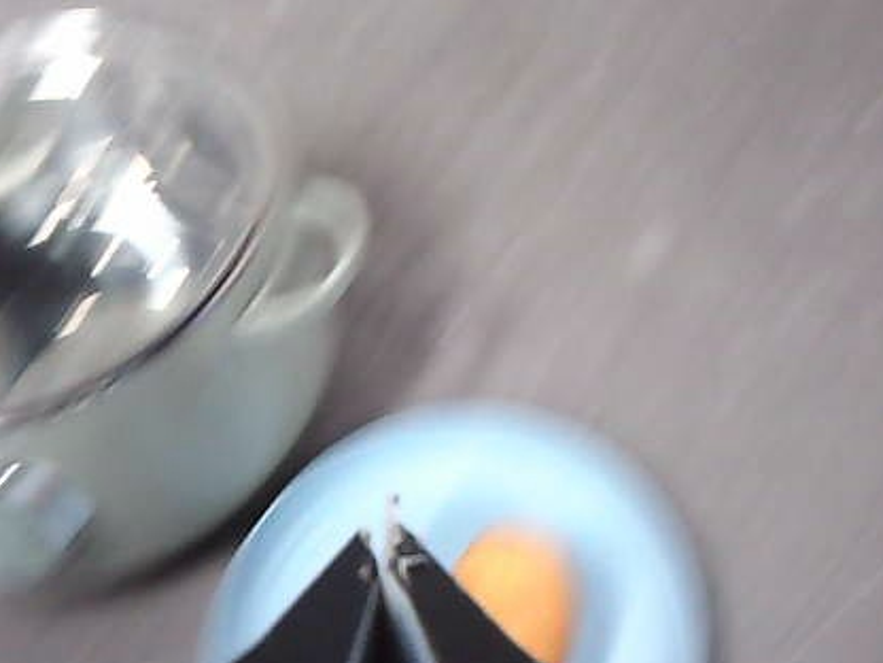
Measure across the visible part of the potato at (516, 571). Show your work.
Physical size ~ 4.8 cm
Edges: (482, 535), (571, 629)
Size in pixels = sqrt((571 - 482)**2 + (629 - 535)**2) = 129 px
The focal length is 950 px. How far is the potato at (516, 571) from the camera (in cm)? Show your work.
Distance from the camera = focal length * physical size / size in pixels = 950 * 4.8 / 129 = 35.3 cm
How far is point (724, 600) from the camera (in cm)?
40.4
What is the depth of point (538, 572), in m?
0.366
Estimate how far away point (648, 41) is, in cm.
62.5
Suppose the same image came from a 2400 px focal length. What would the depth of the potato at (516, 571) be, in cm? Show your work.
Distance from the camera = focal length * physical size / size in pixels = 2400 * 4.8 / 129 = 89.3 cm
